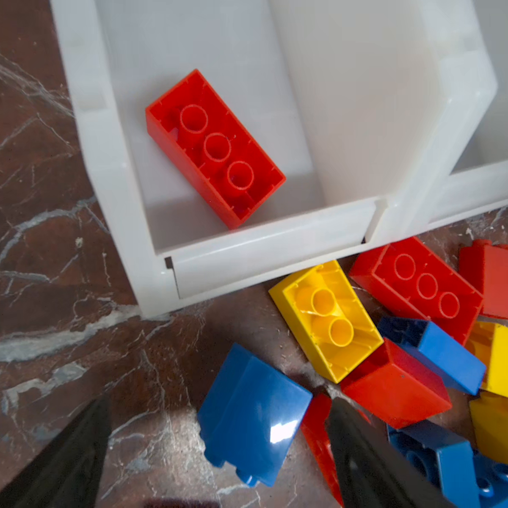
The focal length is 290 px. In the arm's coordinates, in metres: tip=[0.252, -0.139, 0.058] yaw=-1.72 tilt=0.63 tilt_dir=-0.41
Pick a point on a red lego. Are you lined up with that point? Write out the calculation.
Red lego: pixel (196, 129)
Where the gripper would land if it went straight down: (196, 374)
Offset right in the picture: about -0.004 m
Offset up in the picture: about 0.113 m
Picture right, in the arm's axes = (cos(yaw), sin(yaw)) = (cos(-1.72), sin(-1.72)) = (-0.149, -0.989)
Picture up, in the arm's axes = (-sin(yaw), cos(yaw)) = (0.989, -0.149)
Move = offset right * picture right + offset up * picture up = -0.004 * (-0.149, -0.989) + 0.113 * (0.989, -0.149) = (0.112, -0.013) m
New position = tip + move = (0.252, -0.139) + (0.112, -0.013) = (0.364, -0.152) m
Distance to move = sqrt(0.112^2 + (-0.013)^2) = 0.113 m
Lined up (within 0.02 m)? 0.113 >= 0.02, so no
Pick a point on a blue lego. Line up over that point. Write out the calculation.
Blue lego: pixel (255, 404)
Where the gripper would land if it went straight down: (196, 374)
Offset right in the picture: about 0.020 m
Offset up in the picture: about -0.004 m
Picture right, in the arm's axes = (cos(yaw), sin(yaw)) = (cos(-1.72), sin(-1.72)) = (-0.149, -0.989)
Picture up, in the arm's axes = (-sin(yaw), cos(yaw)) = (0.989, -0.149)
Move = offset right * picture right + offset up * picture up = 0.020 * (-0.149, -0.989) + (-0.004) * (0.989, -0.149) = (-0.007, -0.019) m
New position = tip + move = (0.252, -0.139) + (-0.007, -0.019) = (0.245, -0.158) m
Distance to move = sqrt((-0.007)^2 + (-0.019)^2) = 0.02025 m
Already lined up (within 0.02 m)? 0.02025 >= 0.02, so no
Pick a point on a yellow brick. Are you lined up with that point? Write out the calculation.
Yellow brick: pixel (314, 297)
Where the gripper would land if it went straight down: (196, 374)
Offset right in the picture: about 0.055 m
Offset up in the picture: about 0.037 m
Picture right, in the arm's axes = (cos(yaw), sin(yaw)) = (cos(-1.72), sin(-1.72)) = (-0.149, -0.989)
Picture up, in the arm's axes = (-sin(yaw), cos(yaw)) = (0.989, -0.149)
Move = offset right * picture right + offset up * picture up = 0.055 * (-0.149, -0.989) + 0.037 * (0.989, -0.149) = (0.028, -0.060) m
New position = tip + move = (0.252, -0.139) + (0.028, -0.060) = (0.280, -0.199) m
Distance to move = sqrt(0.028^2 + (-0.060)^2) = 0.066 m
Lined up (within 0.02 m)? 0.066 >= 0.02, so no
